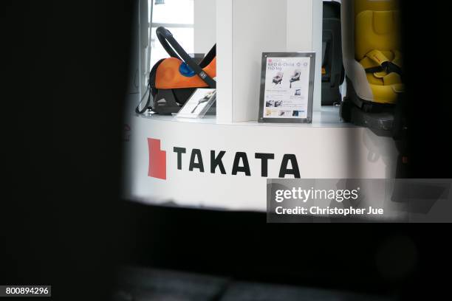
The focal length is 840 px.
Give me the width of the red takata logo, please. Use metres. Number only. -> 0.08
Tell me the width of the orange child safety seat near (178, 75) in the real world. Use metres. Number only. -> 0.45
Any idea how wide the product information placard near (286, 87) is, in metres? Number only. -> 0.24
What size is the red takata logo along its longest edge, in metres? Number only. -> 0.19
